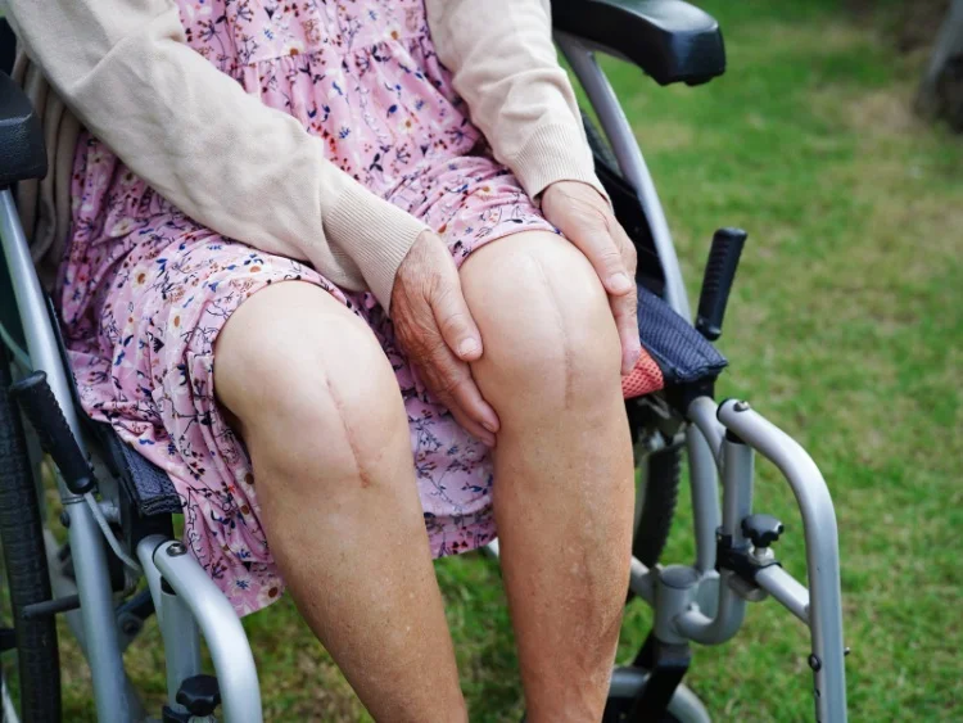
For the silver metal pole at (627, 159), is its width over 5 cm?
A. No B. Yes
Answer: A. No
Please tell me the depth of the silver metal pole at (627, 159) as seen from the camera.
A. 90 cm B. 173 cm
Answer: B. 173 cm
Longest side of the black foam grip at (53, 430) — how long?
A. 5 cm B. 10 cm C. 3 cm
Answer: B. 10 cm
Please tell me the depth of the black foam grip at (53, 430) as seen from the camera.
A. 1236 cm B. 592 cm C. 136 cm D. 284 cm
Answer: C. 136 cm
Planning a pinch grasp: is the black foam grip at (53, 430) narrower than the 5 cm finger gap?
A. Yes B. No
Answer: A. Yes
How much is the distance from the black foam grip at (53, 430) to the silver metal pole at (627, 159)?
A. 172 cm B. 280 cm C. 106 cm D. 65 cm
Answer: D. 65 cm
